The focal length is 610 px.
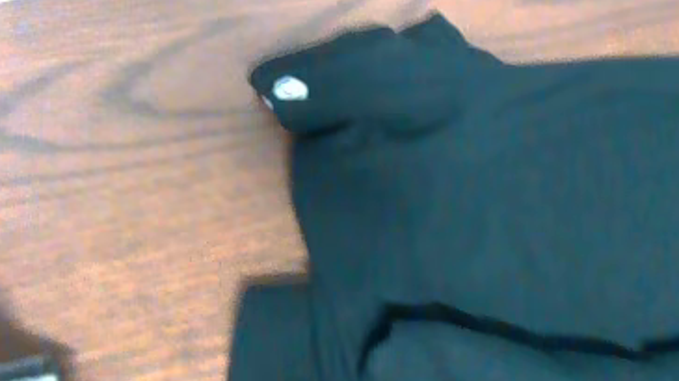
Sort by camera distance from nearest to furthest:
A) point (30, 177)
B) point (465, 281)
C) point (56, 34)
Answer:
point (465, 281) < point (30, 177) < point (56, 34)

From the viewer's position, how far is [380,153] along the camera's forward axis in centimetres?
39.2

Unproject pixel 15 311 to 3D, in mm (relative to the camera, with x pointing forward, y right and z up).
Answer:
(372, -189, -72)

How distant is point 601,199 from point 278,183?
0.22 metres

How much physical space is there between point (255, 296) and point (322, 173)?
0.09 m

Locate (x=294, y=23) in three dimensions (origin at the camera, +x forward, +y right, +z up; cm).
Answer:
(44.4, -3.1, 12.0)

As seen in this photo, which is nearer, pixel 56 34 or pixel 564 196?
pixel 564 196

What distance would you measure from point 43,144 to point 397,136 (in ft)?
0.75

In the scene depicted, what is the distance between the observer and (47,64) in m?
0.43

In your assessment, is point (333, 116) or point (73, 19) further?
point (73, 19)

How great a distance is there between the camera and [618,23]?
17.48 inches

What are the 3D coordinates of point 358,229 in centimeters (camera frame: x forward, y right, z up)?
(37.7, 1.3, -2.4)

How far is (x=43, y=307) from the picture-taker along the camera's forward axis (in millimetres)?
372

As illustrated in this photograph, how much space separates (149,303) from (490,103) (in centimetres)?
25.6

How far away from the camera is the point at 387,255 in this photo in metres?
0.37

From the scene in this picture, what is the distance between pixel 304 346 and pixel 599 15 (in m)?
0.33

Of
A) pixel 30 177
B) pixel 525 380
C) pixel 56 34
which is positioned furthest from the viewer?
pixel 56 34

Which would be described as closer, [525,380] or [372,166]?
[525,380]

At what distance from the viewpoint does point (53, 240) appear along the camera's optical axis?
0.39m

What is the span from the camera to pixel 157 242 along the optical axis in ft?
1.27

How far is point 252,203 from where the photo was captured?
1.294ft

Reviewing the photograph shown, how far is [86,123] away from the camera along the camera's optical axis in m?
0.42

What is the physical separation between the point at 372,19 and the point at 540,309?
0.24 meters
